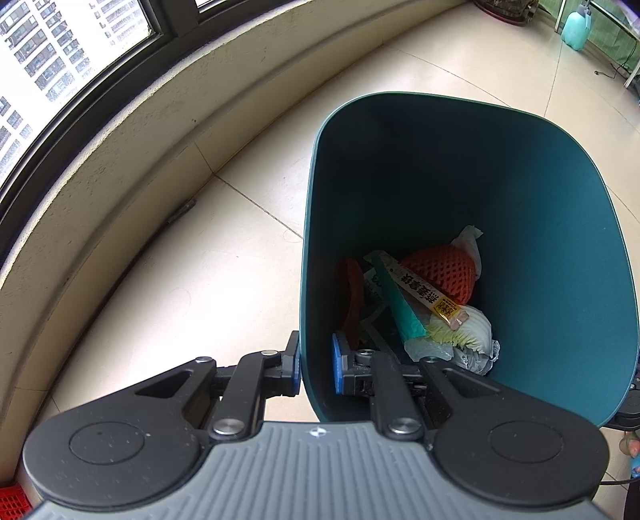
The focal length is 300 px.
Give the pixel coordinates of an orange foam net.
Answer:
(444, 275)

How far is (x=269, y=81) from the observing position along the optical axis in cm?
51.4

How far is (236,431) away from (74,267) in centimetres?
54.2

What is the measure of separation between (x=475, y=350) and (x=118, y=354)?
0.572 metres

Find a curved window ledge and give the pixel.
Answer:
(120, 131)

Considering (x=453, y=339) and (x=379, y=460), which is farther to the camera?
(x=453, y=339)

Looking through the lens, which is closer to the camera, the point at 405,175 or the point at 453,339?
the point at 405,175

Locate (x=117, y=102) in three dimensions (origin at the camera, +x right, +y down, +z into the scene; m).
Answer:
(-0.321, -0.264, 0.348)

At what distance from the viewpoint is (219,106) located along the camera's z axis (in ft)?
1.569

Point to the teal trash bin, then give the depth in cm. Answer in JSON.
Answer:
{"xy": [552, 223], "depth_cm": 21.5}

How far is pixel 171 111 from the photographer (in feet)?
1.350

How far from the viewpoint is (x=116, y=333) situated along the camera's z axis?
0.462 meters

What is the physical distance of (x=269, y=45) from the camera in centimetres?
46.0

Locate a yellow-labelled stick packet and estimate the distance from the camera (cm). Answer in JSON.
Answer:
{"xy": [430, 296], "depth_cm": 34.5}

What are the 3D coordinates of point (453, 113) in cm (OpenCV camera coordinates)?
(10.0, -11.4, 18.6)

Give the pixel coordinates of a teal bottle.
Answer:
(575,23)

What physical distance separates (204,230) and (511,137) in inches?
19.20

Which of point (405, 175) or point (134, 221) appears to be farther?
point (134, 221)

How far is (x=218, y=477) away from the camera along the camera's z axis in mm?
46

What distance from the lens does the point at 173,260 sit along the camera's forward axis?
1.641 ft

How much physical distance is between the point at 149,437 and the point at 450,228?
35.4 centimetres

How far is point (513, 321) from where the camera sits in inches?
11.38
